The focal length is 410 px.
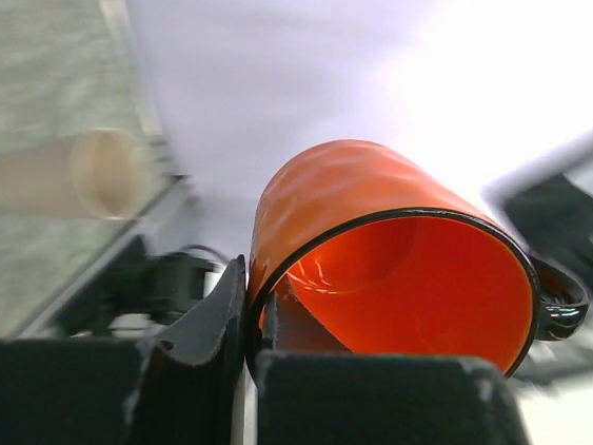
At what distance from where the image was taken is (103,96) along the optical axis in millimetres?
566

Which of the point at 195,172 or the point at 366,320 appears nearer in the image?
the point at 366,320

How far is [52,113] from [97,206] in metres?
0.19

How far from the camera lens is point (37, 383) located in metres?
0.03

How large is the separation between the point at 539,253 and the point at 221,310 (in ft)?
0.82

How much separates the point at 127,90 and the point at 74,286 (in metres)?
0.31

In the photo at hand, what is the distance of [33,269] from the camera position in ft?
1.43

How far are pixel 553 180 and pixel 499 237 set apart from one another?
0.690ft

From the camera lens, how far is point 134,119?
0.64m

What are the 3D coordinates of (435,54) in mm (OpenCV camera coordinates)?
(204, -247, 611)

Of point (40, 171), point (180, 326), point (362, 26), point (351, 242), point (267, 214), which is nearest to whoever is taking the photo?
point (180, 326)

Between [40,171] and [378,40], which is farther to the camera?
[378,40]

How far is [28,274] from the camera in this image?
42.9cm

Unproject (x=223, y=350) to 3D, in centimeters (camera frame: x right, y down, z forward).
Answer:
(-1.3, 2.3, 7.2)

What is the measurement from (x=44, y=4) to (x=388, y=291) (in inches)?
20.87

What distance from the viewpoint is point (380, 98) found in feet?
2.15

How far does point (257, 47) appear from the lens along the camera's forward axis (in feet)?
2.12

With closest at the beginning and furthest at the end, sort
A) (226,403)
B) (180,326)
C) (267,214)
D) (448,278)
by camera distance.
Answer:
(226,403)
(180,326)
(267,214)
(448,278)

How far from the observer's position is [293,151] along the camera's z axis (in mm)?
722

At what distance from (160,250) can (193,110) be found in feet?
0.82

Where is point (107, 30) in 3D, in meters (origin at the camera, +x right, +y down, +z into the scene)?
(-0.274, -0.280, 0.583)

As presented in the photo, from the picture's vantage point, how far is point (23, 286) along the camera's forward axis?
0.42m

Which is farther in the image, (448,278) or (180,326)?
(448,278)
